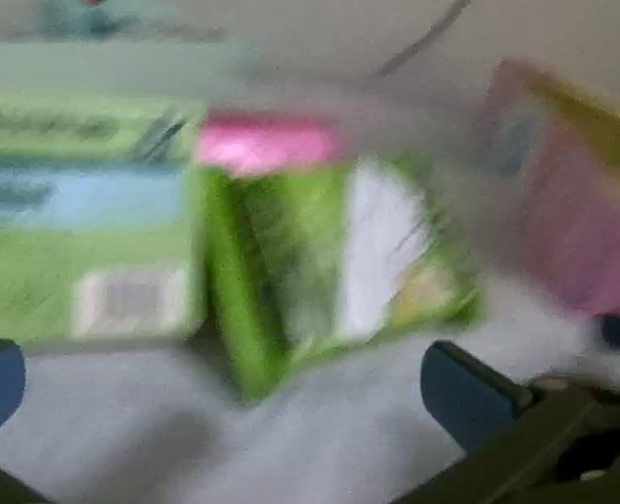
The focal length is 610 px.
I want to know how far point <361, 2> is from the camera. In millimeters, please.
528
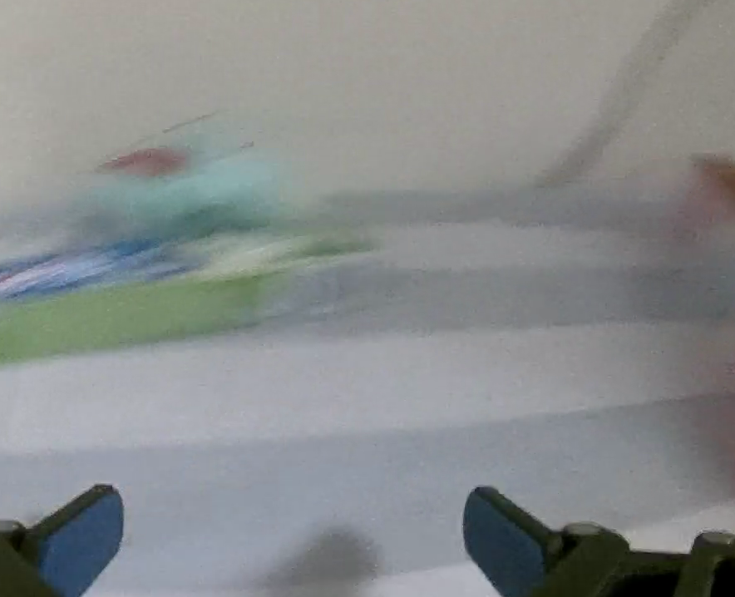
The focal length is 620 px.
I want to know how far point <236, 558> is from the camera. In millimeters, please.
185
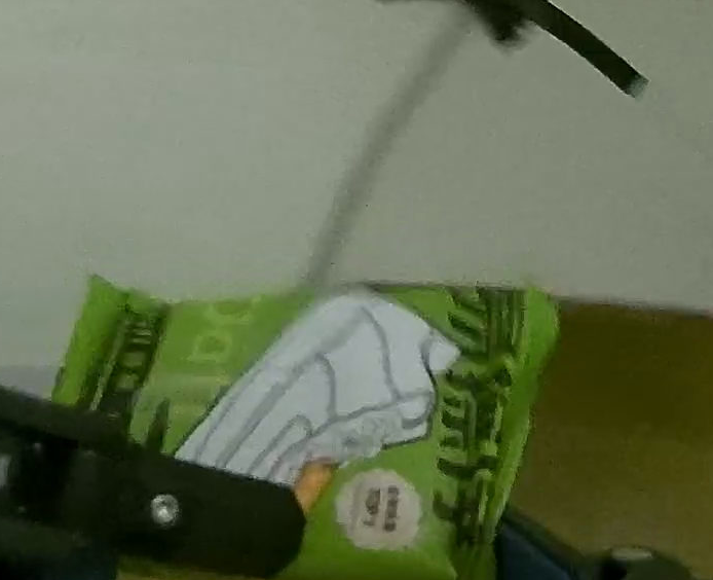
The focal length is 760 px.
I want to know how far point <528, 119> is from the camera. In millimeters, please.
479
